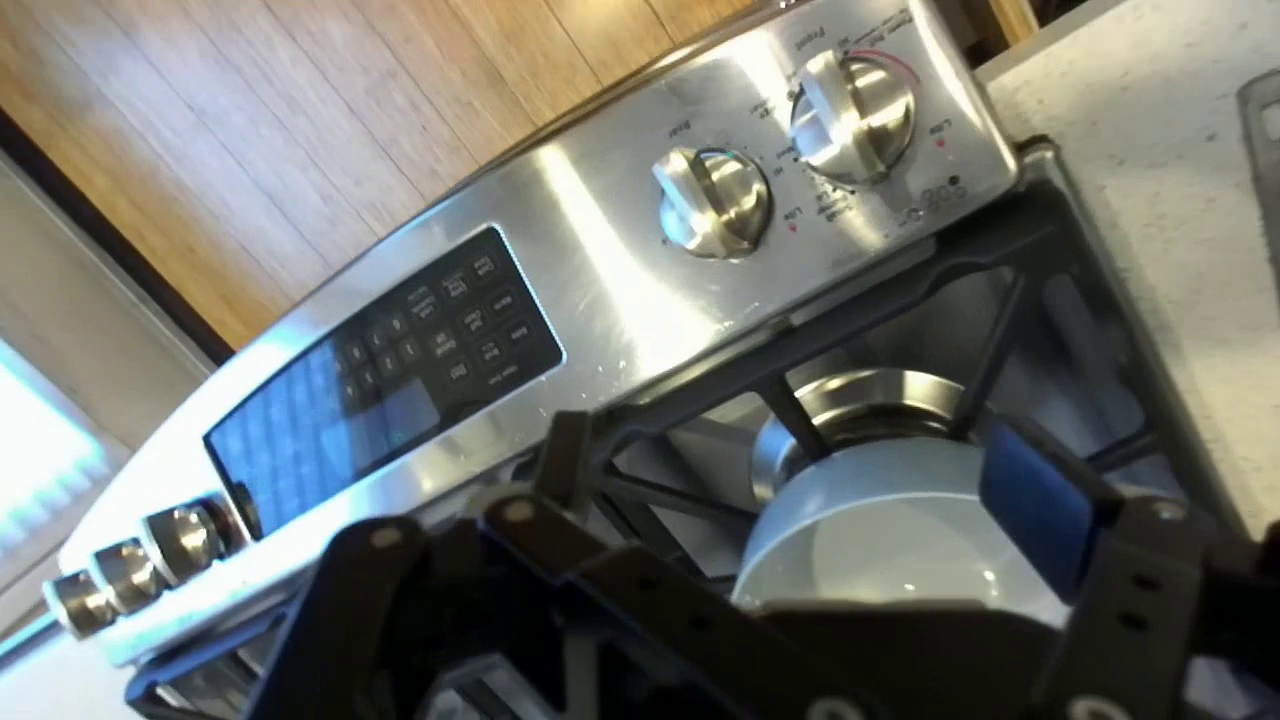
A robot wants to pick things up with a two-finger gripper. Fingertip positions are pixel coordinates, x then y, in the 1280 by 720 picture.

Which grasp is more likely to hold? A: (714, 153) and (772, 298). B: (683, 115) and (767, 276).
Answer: B

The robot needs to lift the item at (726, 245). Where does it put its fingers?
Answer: [[689, 130], [756, 264]]

